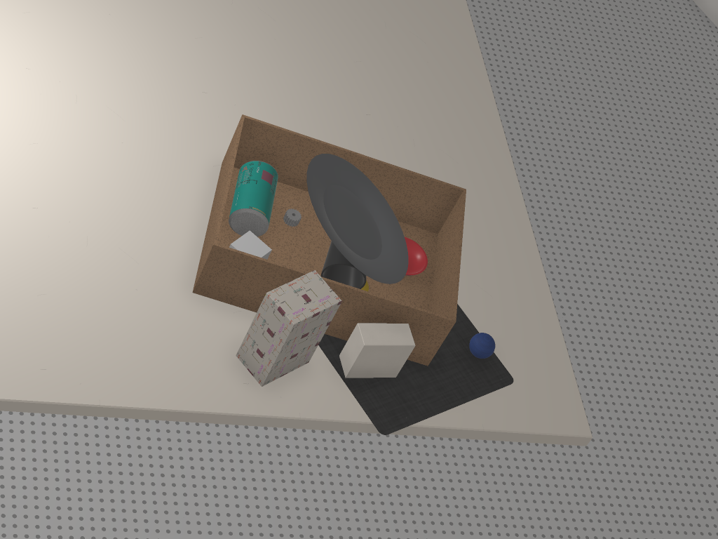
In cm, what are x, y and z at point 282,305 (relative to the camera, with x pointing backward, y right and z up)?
(-243.3, -11.2, -5.3)

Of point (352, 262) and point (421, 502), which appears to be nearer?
point (352, 262)

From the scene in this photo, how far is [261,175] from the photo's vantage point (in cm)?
272.1

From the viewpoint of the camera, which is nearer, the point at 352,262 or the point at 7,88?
the point at 352,262

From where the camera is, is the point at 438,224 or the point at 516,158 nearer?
the point at 438,224

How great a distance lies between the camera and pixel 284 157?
2.776 metres

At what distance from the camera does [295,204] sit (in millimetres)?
2799

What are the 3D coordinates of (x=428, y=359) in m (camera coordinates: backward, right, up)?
(-2.664, 0.112, -0.145)

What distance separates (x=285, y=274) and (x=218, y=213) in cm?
14.9

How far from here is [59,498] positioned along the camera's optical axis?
10.231ft

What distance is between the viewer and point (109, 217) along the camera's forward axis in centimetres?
264.2

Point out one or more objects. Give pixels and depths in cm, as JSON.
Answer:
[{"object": "gear", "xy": [292, 217], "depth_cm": 275.4}, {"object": "plate", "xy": [357, 218], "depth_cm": 268.6}]

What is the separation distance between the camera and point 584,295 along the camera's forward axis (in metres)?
3.966

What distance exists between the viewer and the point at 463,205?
9.075ft

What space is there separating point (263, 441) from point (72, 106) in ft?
2.984

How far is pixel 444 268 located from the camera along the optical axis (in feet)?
9.015

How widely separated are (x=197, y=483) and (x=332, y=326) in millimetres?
753

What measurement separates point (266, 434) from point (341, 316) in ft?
2.726
